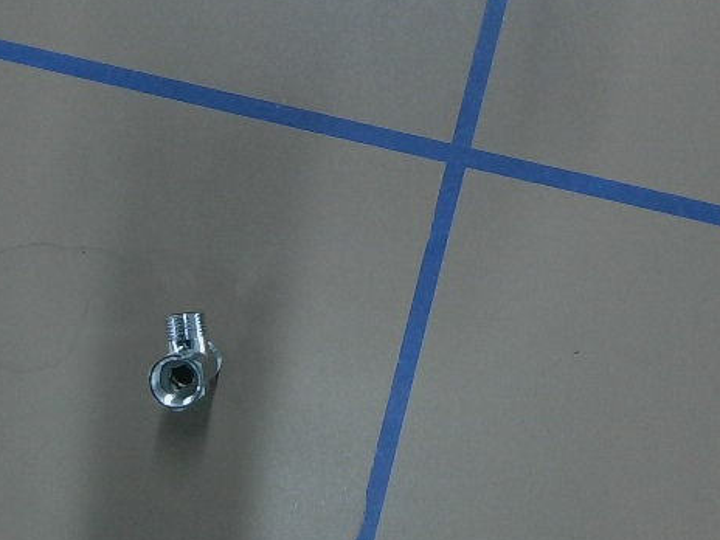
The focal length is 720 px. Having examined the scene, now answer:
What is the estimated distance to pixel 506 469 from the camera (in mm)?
377

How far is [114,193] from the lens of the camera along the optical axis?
36.3cm

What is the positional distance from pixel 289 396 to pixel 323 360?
0.026 meters

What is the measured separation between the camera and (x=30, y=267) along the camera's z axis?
0.364 metres

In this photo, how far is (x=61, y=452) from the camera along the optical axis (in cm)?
36.9

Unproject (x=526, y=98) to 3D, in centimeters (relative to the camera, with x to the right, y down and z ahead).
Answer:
(8.4, -8.7, 36.8)

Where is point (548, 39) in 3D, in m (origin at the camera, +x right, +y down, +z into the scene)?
(0.095, -0.116, 0.367)

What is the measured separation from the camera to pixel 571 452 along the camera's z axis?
0.378 meters

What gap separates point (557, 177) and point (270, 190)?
0.477 ft

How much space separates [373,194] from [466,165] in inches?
1.94

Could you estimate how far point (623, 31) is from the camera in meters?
0.368

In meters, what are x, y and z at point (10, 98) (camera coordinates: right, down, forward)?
(-0.181, -0.089, 0.359)

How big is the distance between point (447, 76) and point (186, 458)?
0.238m

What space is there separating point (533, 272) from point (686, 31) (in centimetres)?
14.3

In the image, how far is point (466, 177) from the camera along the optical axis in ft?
1.210

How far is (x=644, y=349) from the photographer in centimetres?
37.6

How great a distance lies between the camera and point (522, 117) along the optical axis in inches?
14.49

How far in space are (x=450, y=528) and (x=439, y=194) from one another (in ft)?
0.563
